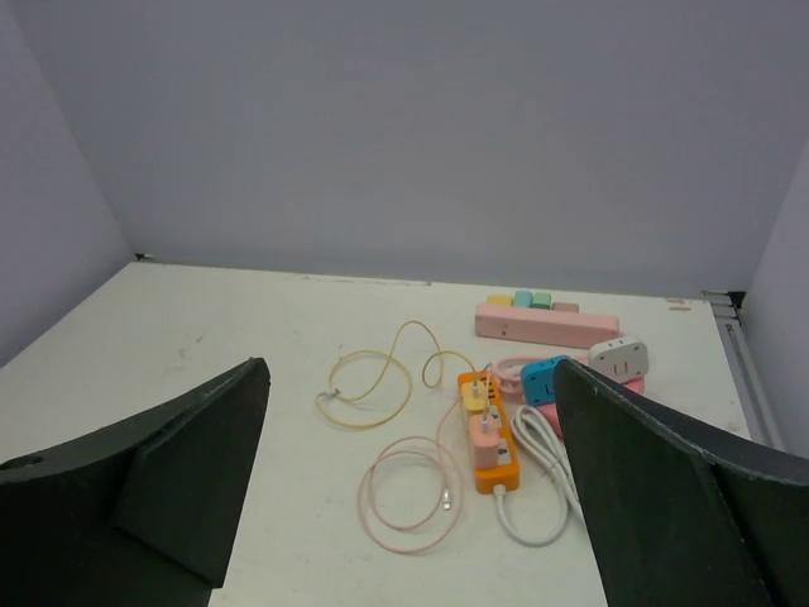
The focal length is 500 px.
Only counting the approach direction, the orange power strip is forward of the fingertip plane by 0.125 metres.
